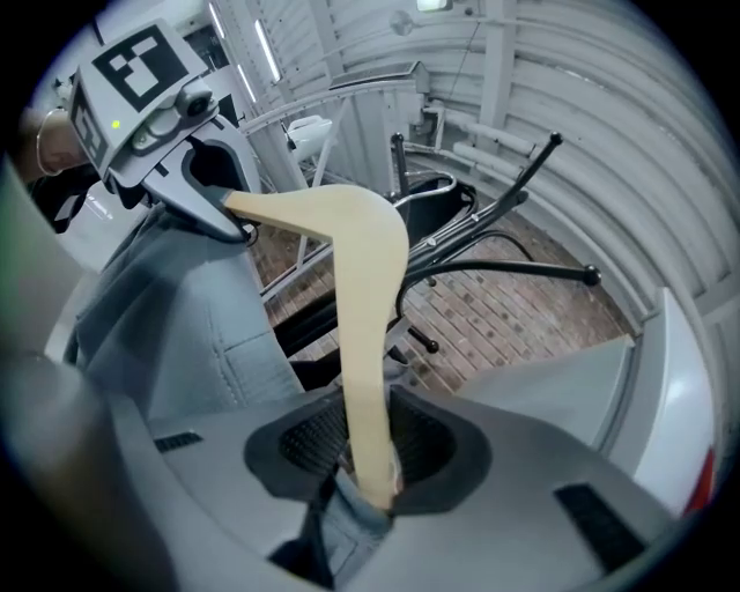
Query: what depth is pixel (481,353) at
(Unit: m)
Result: 0.599
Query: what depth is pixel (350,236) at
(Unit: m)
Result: 0.106
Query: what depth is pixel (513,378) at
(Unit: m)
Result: 0.272
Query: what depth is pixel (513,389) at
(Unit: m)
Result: 0.240
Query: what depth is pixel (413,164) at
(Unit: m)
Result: 1.281
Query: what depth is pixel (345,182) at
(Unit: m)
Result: 1.145
